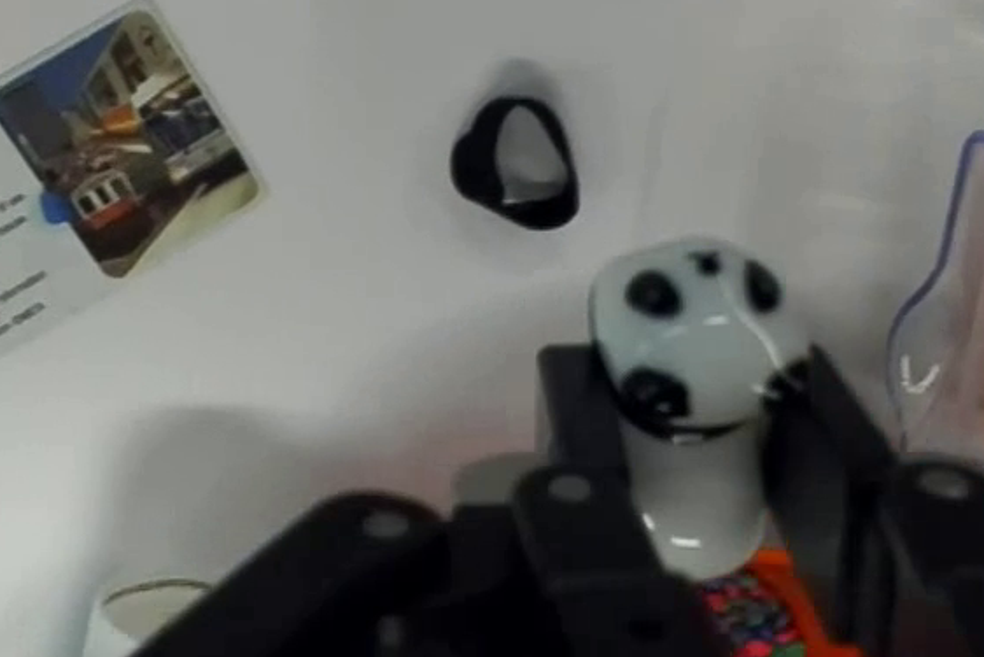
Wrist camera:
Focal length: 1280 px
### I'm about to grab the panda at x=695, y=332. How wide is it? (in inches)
1.0 inches.

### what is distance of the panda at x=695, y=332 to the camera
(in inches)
6.3 inches.

